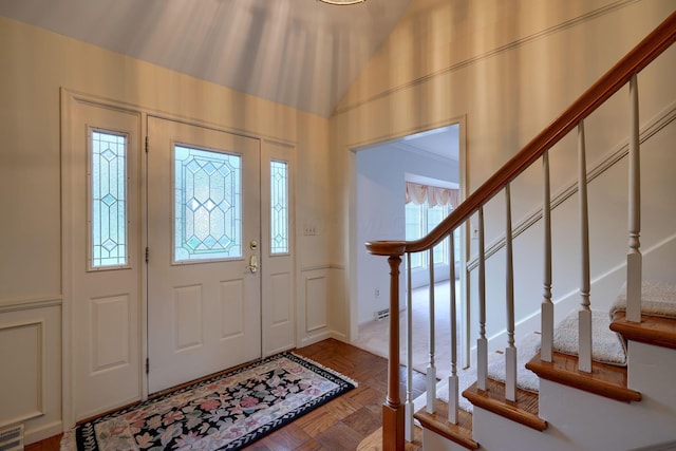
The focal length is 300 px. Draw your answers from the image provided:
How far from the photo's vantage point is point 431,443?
131 centimetres

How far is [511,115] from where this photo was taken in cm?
203

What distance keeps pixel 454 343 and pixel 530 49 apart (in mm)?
1961

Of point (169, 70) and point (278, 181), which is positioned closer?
point (169, 70)

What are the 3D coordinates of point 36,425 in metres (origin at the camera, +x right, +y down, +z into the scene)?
(-1.81, 1.20, 1.79)

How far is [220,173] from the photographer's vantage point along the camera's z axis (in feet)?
8.50

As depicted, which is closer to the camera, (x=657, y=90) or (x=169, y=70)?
(x=657, y=90)

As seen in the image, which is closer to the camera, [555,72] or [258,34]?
[555,72]

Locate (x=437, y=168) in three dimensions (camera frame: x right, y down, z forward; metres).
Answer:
(1.82, -1.04, 5.44)

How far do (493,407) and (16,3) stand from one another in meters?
3.14

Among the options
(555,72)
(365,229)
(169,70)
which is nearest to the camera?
(555,72)

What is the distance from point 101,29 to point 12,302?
1776 millimetres

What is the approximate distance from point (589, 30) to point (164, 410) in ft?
11.9

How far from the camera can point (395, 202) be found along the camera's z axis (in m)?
4.44

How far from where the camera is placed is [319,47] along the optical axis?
8.77 ft

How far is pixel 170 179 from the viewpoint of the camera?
2334 mm

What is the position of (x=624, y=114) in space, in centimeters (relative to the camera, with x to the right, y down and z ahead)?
(158, -61, 165)

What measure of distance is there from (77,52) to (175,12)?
0.68m

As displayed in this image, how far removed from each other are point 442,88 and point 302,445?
2.66 metres

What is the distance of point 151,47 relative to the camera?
215 cm

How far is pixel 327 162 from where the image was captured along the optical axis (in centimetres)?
337

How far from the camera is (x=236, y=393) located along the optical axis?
2219 millimetres

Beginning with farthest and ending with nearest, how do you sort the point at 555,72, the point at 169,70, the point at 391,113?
the point at 391,113
the point at 169,70
the point at 555,72
